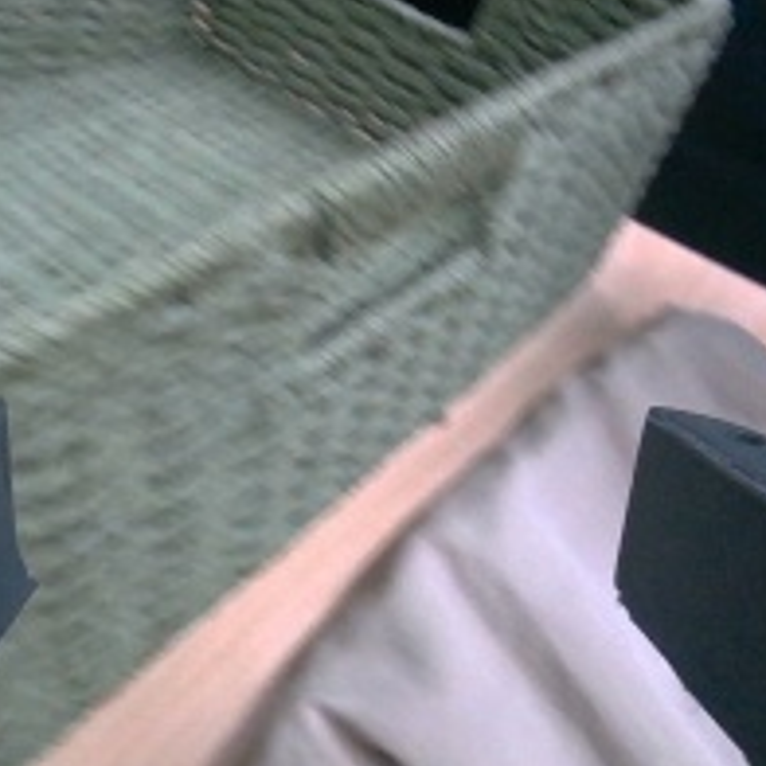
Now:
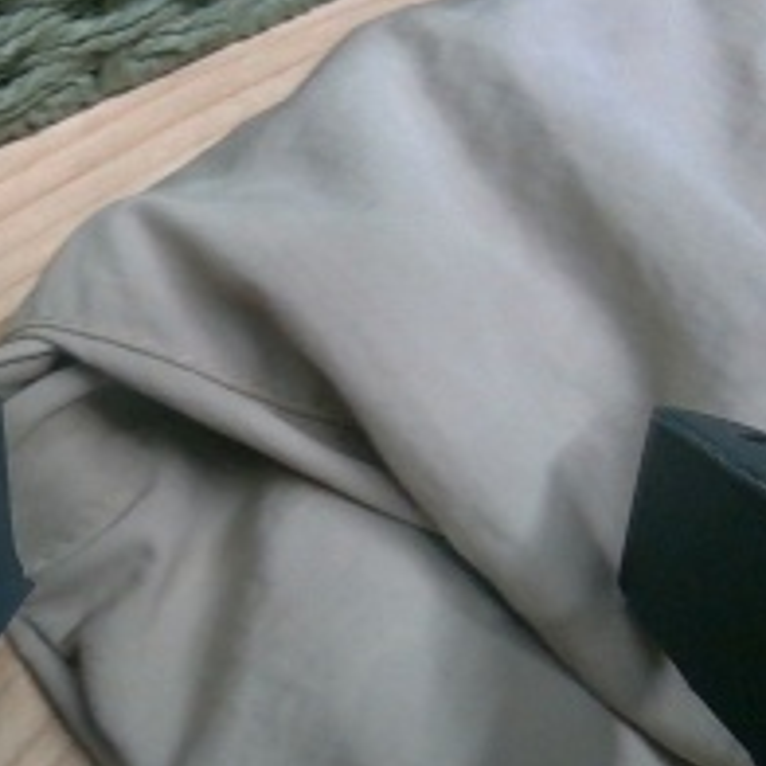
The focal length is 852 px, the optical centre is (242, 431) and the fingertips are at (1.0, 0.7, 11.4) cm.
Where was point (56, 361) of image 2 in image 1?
out of view
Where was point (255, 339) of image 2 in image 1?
out of view
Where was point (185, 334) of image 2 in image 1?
out of view
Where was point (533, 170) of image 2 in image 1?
[522, 634]
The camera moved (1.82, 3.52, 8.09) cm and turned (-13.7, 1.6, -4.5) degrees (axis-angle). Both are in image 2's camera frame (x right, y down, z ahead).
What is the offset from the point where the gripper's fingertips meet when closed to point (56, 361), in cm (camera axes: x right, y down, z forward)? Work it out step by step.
Same point in image 1: out of view, so can't triangulate
Depth ~ 9.5 cm
Right of the camera = (x - centre x) * depth / focal length = (56 - 242) * 9.5 / 852 = -2.1 cm
Down from the camera = (y - centre y) * depth / focal length = (361 - 431) * 9.5 / 852 = -0.8 cm
Offset = (right, down, depth) - fingertips = (-2.1, -0.8, 9.5) - (1.0, 0.7, 11.4) = (-3.1, -1.5, -1.9) cm
Between the fingers? no
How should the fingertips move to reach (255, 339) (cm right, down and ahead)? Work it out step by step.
Same point in image 1: out of view, so can't triangulate
Depth ~ 9.3 cm
Right of the camera = (x - centre x) * depth / focal length = (255 - 242) * 9.3 / 852 = 0.1 cm
Down from the camera = (y - centre y) * depth / focal length = (339 - 431) * 9.3 / 852 = -1.0 cm
Offset = (right, down, depth) - fingertips = (0.1, -1.0, 9.3) - (1.0, 0.7, 11.4) = (-0.9, -1.7, -2.1) cm
Between the fingers? no
